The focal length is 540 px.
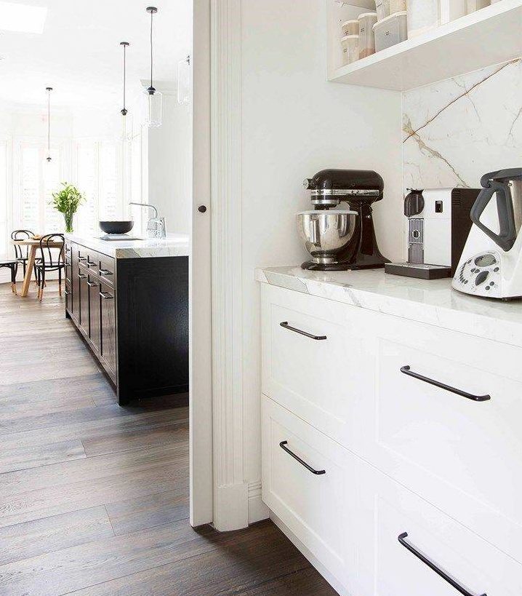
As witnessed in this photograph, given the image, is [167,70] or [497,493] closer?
[497,493]

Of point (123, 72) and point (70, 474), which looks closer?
point (70, 474)

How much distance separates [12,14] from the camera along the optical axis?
15.4ft

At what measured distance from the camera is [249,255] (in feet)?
6.05

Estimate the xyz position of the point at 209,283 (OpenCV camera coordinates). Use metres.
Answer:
(-0.18, -0.05, 1.84)

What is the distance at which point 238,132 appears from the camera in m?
1.77

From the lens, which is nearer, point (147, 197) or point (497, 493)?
point (497, 493)

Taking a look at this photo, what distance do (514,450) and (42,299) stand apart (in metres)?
7.22

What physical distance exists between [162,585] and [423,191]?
1400mm

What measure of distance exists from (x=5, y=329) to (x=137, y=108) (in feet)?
11.0

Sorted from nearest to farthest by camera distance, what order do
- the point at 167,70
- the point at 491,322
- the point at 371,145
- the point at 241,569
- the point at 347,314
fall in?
1. the point at 491,322
2. the point at 347,314
3. the point at 241,569
4. the point at 371,145
5. the point at 167,70

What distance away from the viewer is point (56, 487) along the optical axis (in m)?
2.19

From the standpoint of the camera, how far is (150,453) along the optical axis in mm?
2518

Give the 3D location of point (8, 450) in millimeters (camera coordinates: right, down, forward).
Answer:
(-1190, 719, 2541)

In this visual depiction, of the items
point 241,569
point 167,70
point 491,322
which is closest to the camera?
point 491,322

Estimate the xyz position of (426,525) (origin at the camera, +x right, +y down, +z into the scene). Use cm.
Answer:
(35, 48, 115)

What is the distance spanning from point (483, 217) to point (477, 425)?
0.54m

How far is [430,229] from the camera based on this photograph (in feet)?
5.38

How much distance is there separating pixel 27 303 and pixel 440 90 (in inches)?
246

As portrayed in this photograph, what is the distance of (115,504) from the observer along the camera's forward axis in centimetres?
205

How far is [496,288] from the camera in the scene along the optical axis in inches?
44.6

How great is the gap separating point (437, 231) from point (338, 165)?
52 centimetres

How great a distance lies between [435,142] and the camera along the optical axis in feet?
6.36
